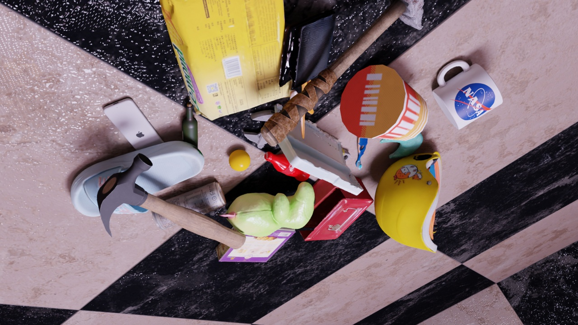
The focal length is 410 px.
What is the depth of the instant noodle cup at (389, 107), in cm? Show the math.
Edges: (340, 104), (426, 104)
Real size ≈ 15.4 cm
Size in the image = 426 - 340 = 86 px
Depth = focal length * real size / size in the image = 410 * 15.4 / 86 = 73.4 cm
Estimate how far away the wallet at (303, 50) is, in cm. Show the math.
Edges: (332, 12), (280, 86)
Real size ≈ 12.9 cm
Size in the image = sqrt((332 - 280)^2 + (86 - 12)^2) = 90 px
Depth = focal length * real size / size in the image = 410 * 12.9 / 90 = 58.8 cm
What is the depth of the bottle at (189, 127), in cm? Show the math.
Edges: (189, 101), (189, 143)
Real size ≈ 6.8 cm
Size in the image = 143 - 101 = 42 px
Depth = focal length * real size / size in the image = 410 * 6.8 / 42 = 66.4 cm
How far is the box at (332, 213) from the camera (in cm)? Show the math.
Edges: (360, 179), (304, 240)
Real size ≈ 19.3 cm
Size in the image = sqrt((360 - 304)^2 + (240 - 179)^2) = 83 px
Depth = focal length * real size / size in the image = 410 * 19.3 / 83 = 95.3 cm
